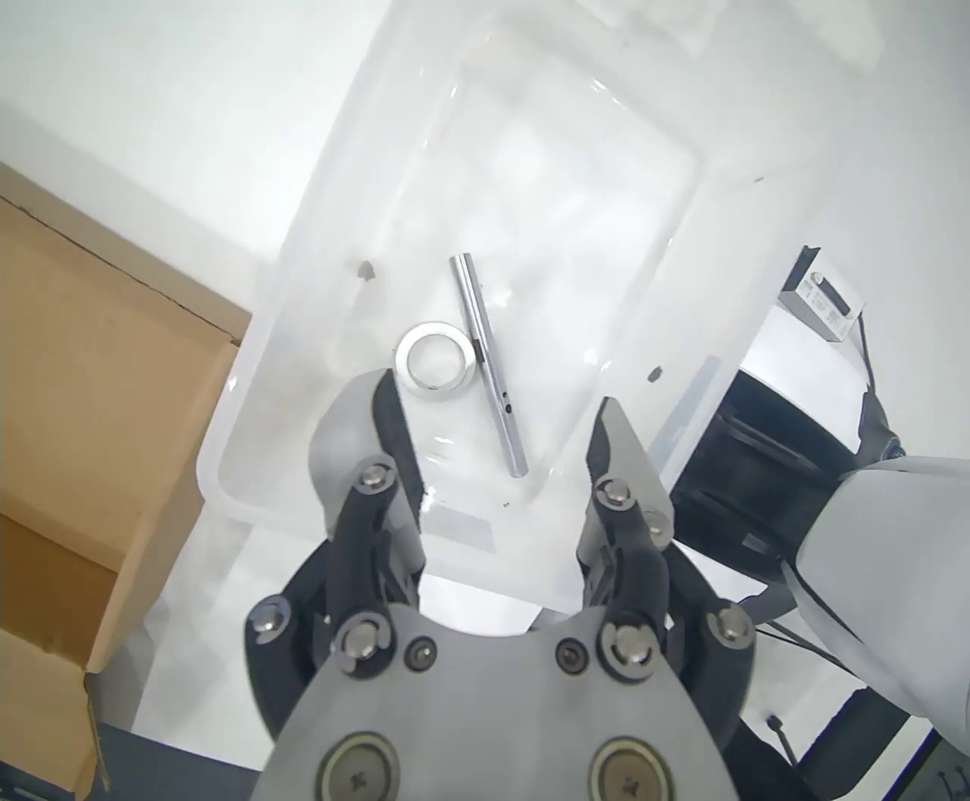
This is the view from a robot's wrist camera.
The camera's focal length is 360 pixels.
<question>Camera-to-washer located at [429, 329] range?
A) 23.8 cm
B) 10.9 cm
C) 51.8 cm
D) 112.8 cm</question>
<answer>A</answer>
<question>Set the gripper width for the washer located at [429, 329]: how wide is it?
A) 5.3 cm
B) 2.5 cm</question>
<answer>A</answer>
